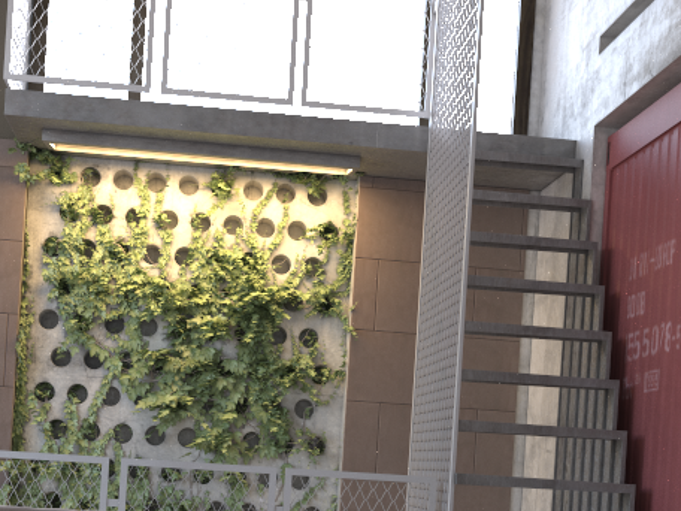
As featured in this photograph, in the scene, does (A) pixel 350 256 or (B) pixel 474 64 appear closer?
(B) pixel 474 64

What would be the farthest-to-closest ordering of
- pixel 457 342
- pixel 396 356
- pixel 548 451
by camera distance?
1. pixel 396 356
2. pixel 548 451
3. pixel 457 342

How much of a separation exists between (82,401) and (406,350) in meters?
2.34

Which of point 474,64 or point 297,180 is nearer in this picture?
point 474,64

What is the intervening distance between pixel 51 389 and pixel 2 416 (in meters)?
0.49

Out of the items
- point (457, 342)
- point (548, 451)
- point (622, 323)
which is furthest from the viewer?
point (548, 451)

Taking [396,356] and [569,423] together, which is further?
[396,356]

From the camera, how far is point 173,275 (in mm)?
9339

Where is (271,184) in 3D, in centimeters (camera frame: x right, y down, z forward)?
(-49, -49, 952)

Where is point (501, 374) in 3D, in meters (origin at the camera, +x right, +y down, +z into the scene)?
(0.90, 0.66, 7.36)

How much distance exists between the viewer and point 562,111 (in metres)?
9.23

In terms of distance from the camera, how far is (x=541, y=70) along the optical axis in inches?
389

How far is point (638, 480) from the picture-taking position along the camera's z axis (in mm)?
7237

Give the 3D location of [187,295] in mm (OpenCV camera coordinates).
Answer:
(-1074, 280, 9262)

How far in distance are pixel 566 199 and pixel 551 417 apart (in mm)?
1450

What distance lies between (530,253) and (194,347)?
8.15ft

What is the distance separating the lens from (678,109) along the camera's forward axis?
7.24m

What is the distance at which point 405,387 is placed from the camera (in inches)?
363

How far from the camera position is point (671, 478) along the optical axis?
6.75 meters

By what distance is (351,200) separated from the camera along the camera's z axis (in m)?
9.57

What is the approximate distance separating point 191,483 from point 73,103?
2688 mm

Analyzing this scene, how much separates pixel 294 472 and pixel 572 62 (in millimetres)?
3665

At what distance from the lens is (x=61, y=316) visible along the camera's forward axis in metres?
9.20
